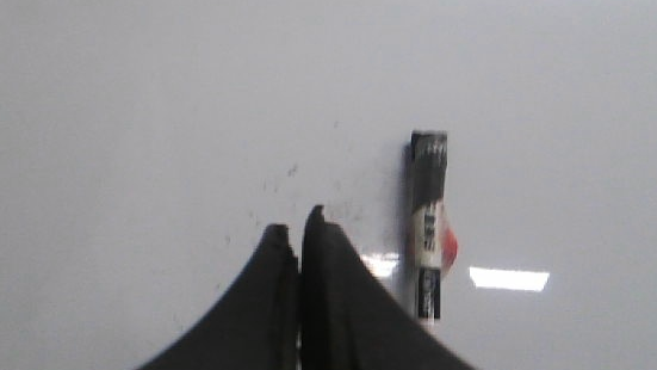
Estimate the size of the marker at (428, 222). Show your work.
Actual size ~ 11.2 cm
Edge pixels: (428, 131), (428, 321)
Apparent size = 321 - 131 = 190 px
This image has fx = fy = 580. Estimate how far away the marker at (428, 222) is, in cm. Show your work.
Distance from the camera = focal length * actual size / apparent size = 580 * 11.2 / 190 = 34.2 cm
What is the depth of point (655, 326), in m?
0.36
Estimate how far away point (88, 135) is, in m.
0.38
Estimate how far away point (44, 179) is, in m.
0.38
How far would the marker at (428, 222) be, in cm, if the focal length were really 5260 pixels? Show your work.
Distance from the camera = focal length * actual size / apparent size = 5260 * 11.2 / 190 = 310.1 cm
